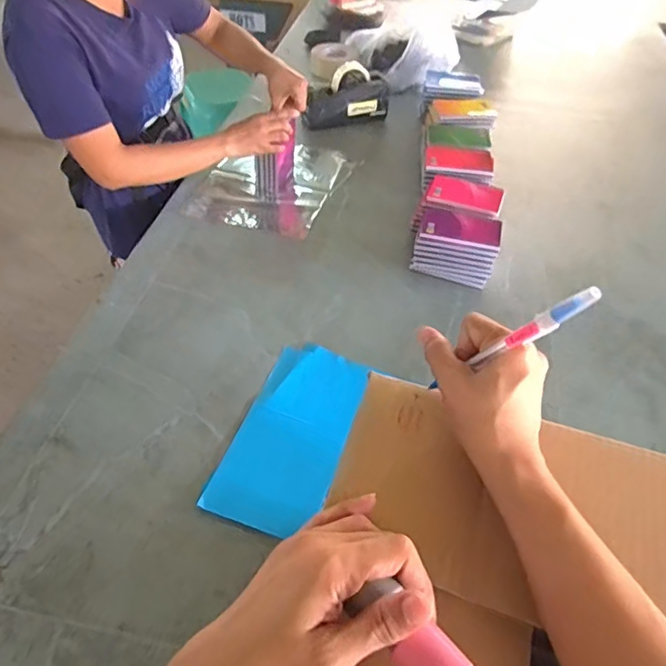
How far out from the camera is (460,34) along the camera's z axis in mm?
1886

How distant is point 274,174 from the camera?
3.727 ft

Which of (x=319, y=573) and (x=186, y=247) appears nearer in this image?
(x=319, y=573)

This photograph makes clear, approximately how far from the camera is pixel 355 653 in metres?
0.252

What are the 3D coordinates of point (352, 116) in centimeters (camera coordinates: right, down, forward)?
(5.1, -55.0, 138.1)

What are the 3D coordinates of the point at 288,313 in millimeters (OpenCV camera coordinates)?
(-75, -32, 913)

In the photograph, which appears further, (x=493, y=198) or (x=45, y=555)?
(x=493, y=198)

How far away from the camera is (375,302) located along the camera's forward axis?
3.068 ft

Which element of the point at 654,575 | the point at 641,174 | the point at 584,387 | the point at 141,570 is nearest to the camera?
the point at 654,575

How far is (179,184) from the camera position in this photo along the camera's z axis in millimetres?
1176

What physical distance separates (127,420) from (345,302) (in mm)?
398

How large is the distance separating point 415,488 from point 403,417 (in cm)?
5.3

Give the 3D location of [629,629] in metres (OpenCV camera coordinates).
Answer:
(0.147, 0.147, 0.270)

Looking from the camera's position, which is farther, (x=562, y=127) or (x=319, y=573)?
(x=562, y=127)

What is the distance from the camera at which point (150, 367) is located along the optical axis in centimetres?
80.0

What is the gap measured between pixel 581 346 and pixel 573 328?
0.115 feet

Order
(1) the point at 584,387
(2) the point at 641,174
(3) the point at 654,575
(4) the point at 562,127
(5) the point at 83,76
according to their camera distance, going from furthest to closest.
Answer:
(4) the point at 562,127
(2) the point at 641,174
(5) the point at 83,76
(1) the point at 584,387
(3) the point at 654,575

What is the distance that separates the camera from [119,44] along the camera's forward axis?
39.29 inches

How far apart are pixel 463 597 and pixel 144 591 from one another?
410 mm

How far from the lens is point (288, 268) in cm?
100.3

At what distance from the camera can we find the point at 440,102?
1367 millimetres

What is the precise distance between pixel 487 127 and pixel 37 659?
1.257 metres

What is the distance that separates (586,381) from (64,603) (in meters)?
0.752
